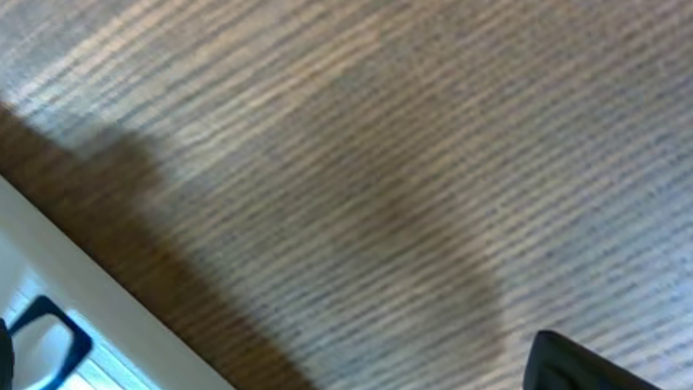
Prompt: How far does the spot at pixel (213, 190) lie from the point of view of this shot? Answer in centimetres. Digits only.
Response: 11.1

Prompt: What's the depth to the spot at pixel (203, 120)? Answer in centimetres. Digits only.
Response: 10.9

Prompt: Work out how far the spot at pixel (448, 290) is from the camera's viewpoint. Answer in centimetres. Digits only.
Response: 11.2

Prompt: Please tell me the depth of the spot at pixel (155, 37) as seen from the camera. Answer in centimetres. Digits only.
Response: 10.6

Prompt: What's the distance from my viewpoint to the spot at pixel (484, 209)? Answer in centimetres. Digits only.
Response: 10.8

